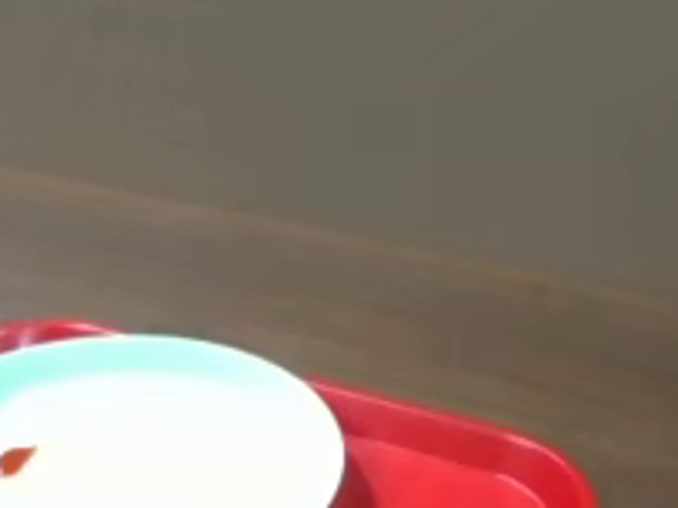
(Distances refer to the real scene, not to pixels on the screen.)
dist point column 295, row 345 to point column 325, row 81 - 7 in
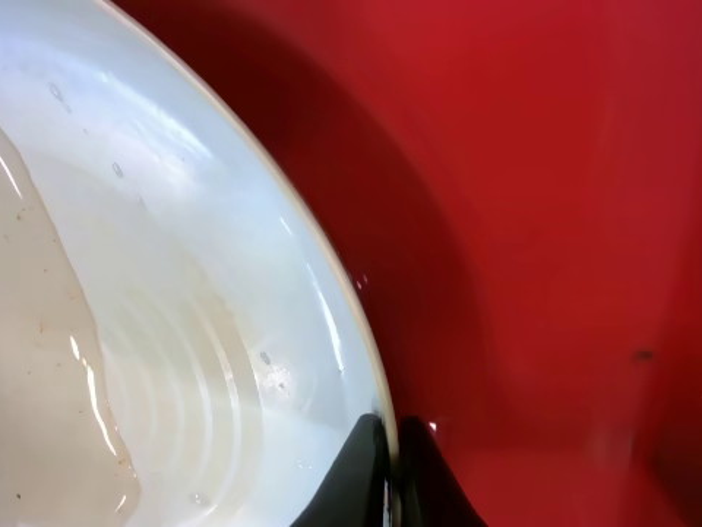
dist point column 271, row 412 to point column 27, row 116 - 3 in
